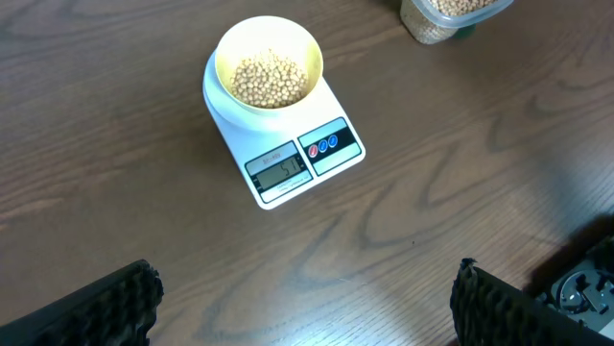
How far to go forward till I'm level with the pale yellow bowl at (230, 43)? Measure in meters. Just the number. 0.313
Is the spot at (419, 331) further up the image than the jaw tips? no
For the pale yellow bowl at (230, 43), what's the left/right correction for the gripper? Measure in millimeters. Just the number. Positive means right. -90
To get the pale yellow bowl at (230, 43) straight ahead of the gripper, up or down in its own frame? up
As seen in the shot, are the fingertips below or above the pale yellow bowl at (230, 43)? below
